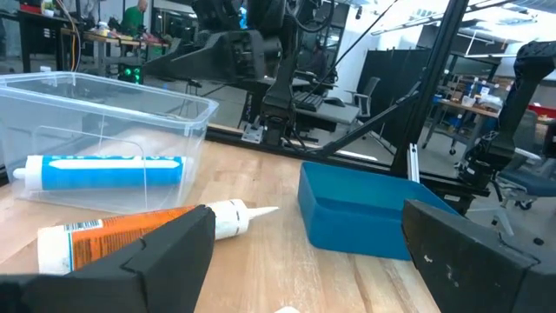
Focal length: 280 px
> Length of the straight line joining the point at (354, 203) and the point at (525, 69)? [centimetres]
55.8 centimetres
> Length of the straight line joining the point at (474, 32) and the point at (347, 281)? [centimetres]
539.2 centimetres
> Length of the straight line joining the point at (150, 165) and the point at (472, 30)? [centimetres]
547.2 centimetres
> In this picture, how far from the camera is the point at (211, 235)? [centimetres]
9.9 centimetres
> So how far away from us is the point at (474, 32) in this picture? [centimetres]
433.4 centimetres
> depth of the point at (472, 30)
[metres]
4.342 metres
